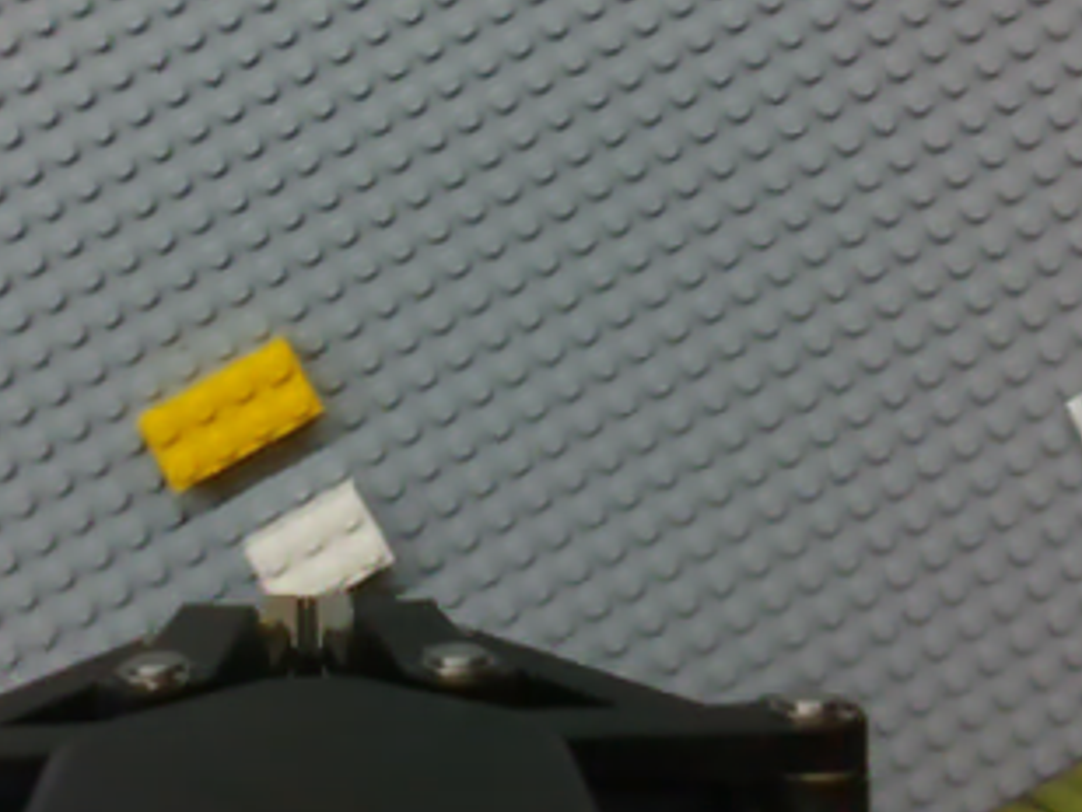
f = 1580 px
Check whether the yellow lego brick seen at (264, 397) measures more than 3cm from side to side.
No.
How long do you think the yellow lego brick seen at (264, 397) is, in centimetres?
3.1cm.
